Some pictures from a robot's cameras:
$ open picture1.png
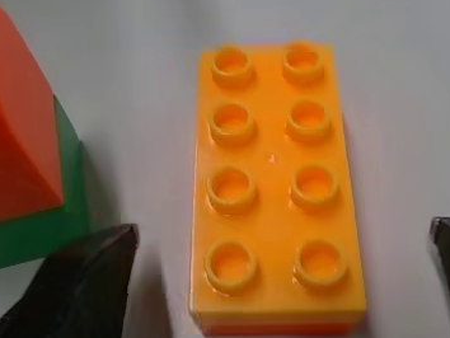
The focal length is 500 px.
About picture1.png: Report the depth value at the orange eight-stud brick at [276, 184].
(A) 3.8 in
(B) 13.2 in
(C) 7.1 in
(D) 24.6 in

(A)

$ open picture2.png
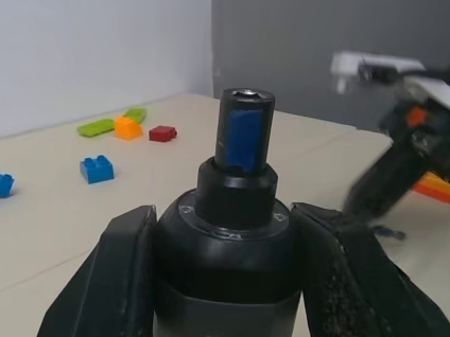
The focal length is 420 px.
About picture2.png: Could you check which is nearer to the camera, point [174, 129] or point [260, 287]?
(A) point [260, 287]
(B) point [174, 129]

(A)

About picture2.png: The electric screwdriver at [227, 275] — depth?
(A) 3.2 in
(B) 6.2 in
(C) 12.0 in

(A)

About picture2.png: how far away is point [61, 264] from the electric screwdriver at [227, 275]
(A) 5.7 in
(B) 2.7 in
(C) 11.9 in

(C)

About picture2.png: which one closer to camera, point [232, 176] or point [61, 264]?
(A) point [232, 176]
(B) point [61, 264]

(A)

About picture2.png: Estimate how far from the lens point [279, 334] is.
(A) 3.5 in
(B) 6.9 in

(A)

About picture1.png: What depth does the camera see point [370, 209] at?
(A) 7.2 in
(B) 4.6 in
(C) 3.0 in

(B)

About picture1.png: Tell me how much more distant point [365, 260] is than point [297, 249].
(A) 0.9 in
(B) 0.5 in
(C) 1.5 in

(A)

